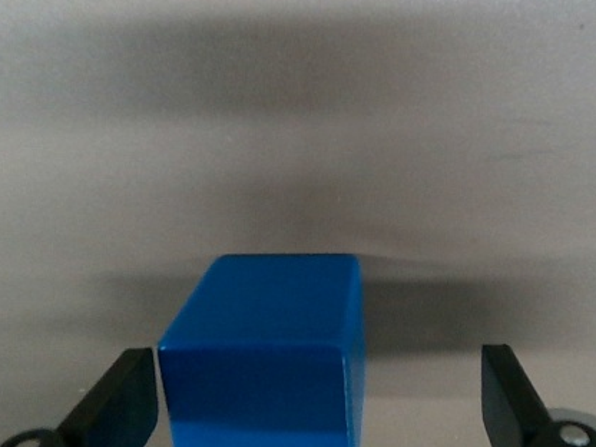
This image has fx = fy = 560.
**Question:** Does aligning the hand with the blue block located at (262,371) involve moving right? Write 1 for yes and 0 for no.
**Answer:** 0

